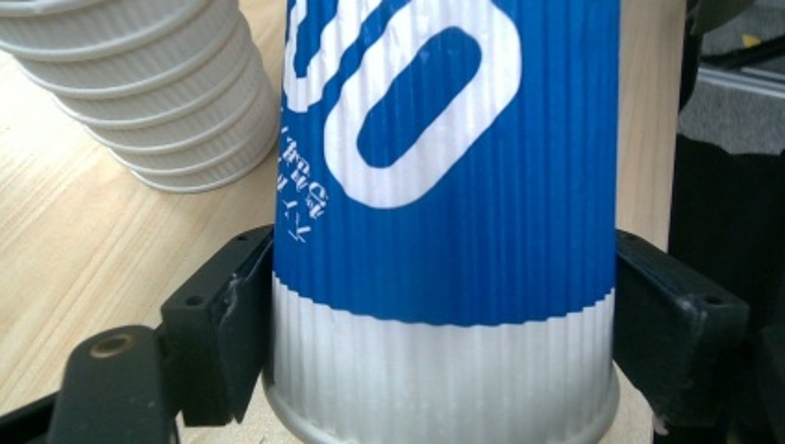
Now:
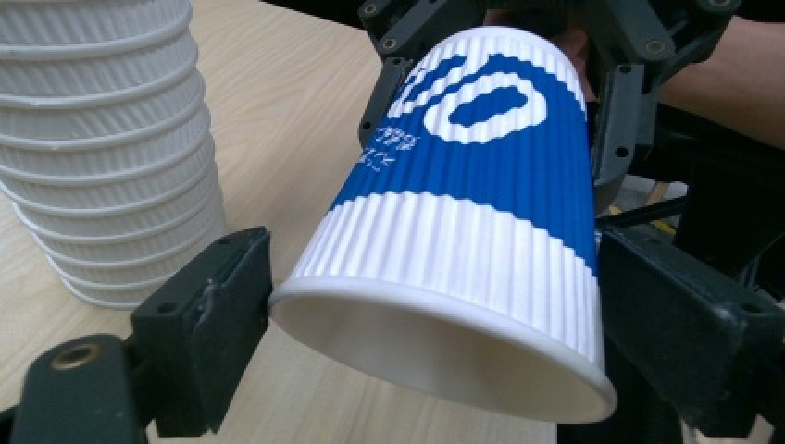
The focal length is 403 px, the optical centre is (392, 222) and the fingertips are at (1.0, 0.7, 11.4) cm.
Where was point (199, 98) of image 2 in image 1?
out of view
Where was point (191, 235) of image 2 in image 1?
[233, 110]
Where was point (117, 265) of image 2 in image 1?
[165, 149]
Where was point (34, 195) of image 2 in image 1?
[52, 76]
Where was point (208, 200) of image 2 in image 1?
[244, 66]
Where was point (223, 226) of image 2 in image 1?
[269, 97]
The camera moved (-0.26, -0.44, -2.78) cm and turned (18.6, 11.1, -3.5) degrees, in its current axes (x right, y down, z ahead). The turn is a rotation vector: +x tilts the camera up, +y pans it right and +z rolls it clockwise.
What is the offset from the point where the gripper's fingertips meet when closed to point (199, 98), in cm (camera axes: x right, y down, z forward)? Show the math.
Same point in image 1: out of view, so can't triangulate
Estimated depth ~ 15.7 cm
Right of the camera = (x - centre x) * depth / focal length = (199 - 392) * 15.7 / 403 = -7.5 cm
Down from the camera = (y - centre y) * depth / focal length = (98 - 222) * 15.7 / 403 = -4.8 cm
From the fingertips = (right, down, depth) - fingertips = (-7.5, -4.8, 15.7) - (1.0, 0.7, 11.4) = (-8.5, -5.5, 4.3) cm
Between the fingers? no
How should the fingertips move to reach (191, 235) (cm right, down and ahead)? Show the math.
Same point in image 1: (233, 110)
Lens distortion: small
With the camera's turn undone = (233, 110) rotated by (-18.6, -11.1, 3.5) degrees = (147, 227)
Shift in x = 147 - 191 = -44 px
Pixels from centre = 147 - 392 = -245 px
Depth = (focal length * move right - pixels from centre * move ahead) / shift = (403 * (-0.26) - (-245) * (-2.78)) / (-44) = (-104.78 - 681.1) / (-44) = -785.88 / (-44) = 17.9 cm
Right of the camera = (x - centre x) * depth / focal length = (191 - 392) * 17.9 / 403 = -8.9 cm
Down from the camera = (y - centre y) * depth / focal length = (235 - 222) * 17.9 / 403 = 0.6 cm
From the fingertips = (right, down, depth) - fingertips = (-8.9, 0.6, 17.9) - (1.0, 0.7, 11.4) = (-9.9, -0.1, 6.5) cm
Between the fingers? no
